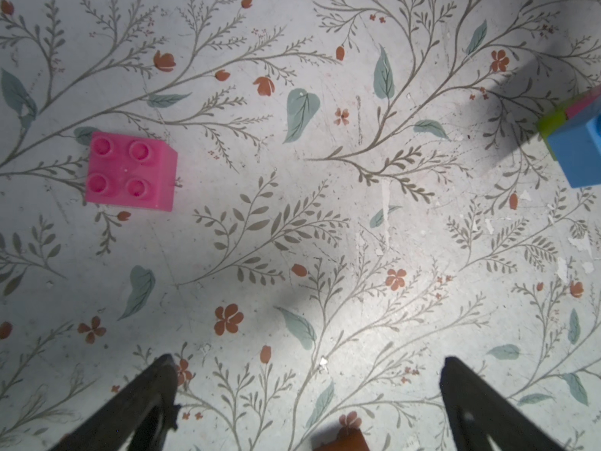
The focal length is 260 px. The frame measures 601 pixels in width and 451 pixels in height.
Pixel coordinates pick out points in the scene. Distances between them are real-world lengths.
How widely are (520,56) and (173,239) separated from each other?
26.2 cm

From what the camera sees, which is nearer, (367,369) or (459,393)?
(459,393)

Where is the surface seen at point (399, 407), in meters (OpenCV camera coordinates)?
(0.063, 0.108, 0.159)

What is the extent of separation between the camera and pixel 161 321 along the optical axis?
14.5 cm

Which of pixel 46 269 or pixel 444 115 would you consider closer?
pixel 46 269

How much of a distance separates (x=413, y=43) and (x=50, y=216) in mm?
234

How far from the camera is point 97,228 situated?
0.143 meters

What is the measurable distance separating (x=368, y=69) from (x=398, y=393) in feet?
0.640

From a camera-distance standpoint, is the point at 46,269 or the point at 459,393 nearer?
the point at 459,393

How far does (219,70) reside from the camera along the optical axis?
152 mm

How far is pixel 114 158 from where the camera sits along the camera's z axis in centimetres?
12.7

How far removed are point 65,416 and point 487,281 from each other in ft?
0.841

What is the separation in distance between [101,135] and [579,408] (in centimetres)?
34.1

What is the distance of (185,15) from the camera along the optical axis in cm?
15.1

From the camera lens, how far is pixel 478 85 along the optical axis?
6.73 inches

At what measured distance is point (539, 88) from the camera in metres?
0.177

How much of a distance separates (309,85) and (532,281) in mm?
199

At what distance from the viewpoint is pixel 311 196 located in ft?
0.512

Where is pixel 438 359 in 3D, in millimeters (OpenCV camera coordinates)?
(91, 82, 162)

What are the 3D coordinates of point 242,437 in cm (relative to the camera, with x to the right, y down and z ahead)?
(-3.3, 11.3, 14.8)

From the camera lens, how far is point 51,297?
0.459ft
